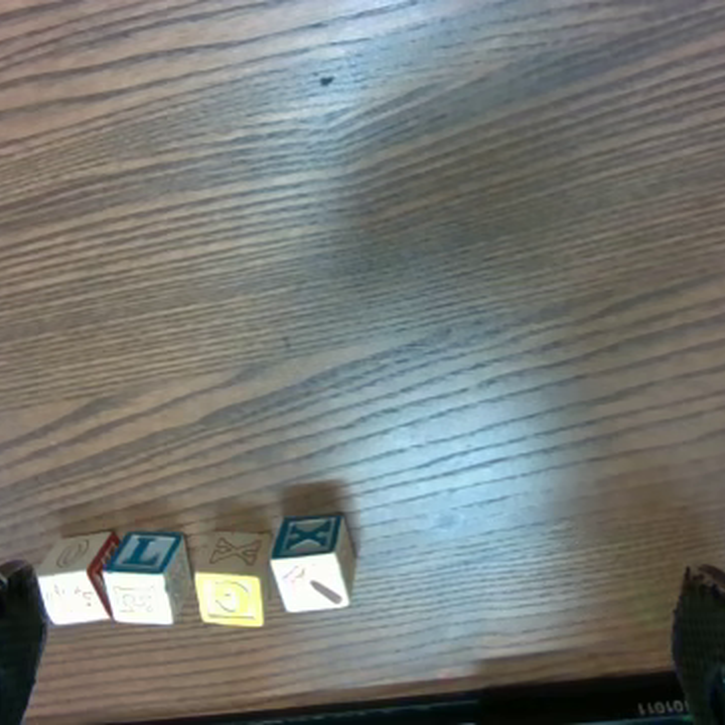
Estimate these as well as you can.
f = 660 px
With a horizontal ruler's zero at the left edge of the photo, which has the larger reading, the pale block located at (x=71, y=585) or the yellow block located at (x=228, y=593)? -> The yellow block
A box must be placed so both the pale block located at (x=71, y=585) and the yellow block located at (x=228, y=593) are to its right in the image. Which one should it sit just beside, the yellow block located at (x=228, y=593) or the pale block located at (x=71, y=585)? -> The pale block
